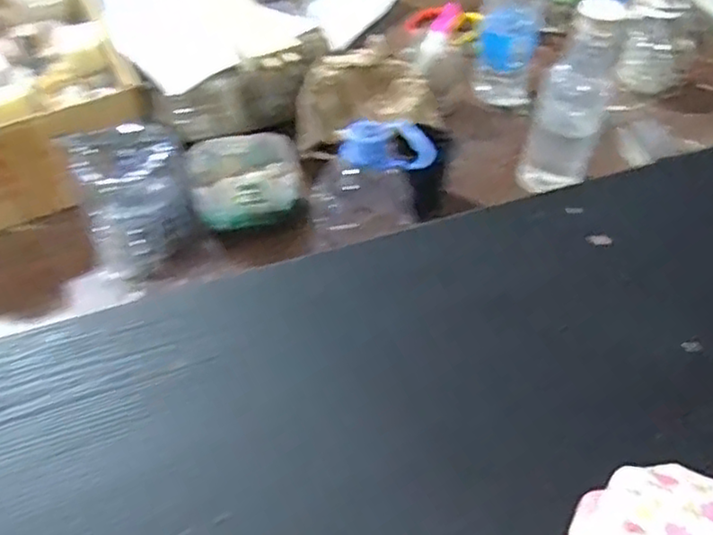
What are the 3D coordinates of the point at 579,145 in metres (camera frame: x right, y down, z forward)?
(0.231, -0.126, 0.689)

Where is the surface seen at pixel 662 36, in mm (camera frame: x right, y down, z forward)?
(373, -282, 810)

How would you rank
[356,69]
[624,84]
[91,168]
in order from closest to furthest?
[91,168] < [356,69] < [624,84]

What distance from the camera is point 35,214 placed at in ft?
2.099

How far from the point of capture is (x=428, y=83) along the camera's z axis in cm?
75.3

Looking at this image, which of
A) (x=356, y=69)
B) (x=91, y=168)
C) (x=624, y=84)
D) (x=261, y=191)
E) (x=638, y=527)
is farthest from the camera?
(x=624, y=84)

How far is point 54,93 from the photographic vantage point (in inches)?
24.83

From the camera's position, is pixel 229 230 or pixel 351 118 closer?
pixel 229 230

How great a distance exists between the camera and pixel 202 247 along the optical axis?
0.648m

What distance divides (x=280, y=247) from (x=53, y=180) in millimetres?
225

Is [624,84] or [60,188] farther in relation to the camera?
[624,84]

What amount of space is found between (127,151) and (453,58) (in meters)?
0.379

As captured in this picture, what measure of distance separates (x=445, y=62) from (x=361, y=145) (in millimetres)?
235

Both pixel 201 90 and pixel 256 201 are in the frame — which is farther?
pixel 201 90

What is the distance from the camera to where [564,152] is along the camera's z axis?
2.291ft

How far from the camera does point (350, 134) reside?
0.588 m

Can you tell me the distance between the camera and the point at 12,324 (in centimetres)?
58.3

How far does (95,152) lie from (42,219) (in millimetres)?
117

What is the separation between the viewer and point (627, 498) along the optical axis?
0.269 m

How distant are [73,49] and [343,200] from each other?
32.3 cm

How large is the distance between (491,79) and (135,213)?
1.478 ft

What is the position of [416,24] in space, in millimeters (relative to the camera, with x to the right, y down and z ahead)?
(80, -325, 890)

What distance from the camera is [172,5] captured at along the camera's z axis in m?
0.742
